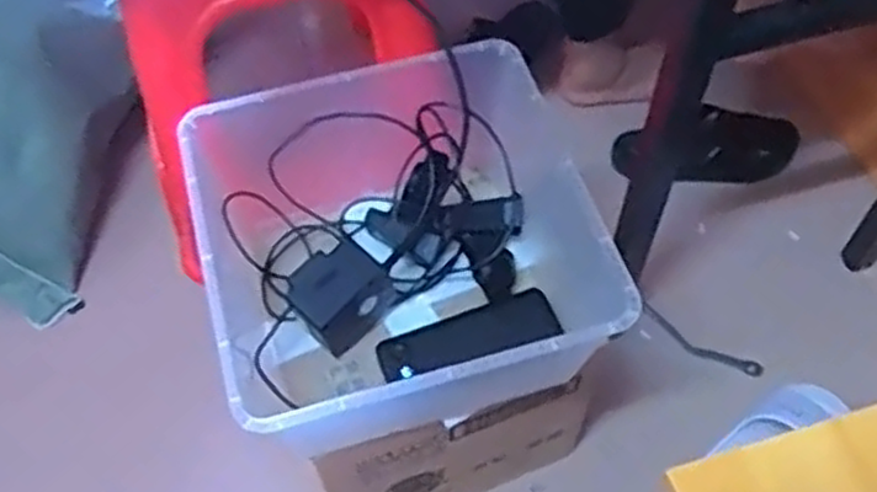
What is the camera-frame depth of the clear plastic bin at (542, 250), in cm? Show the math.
Opposite edges: (207, 302), (596, 206)
Real span parallel to the image plane ≈ 34.0 cm
Span in pixels = √((596 - 207)² + (302 - 206)²) = 401 px
Focal length ≈ 880 px
Distance = focal length × real span / span in pixels = 880 × 34.0 / 401 = 74.6 cm
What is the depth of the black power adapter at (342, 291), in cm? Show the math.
Opposite edges: (311, 333), (382, 265)
Real span parallel to the image plane ≈ 8.4 cm
Span in pixels = √((382 - 311)² + (333 - 265)²) = 98 px
Distance = focal length × real span / span in pixels = 880 × 8.4 / 98 = 75.4 cm
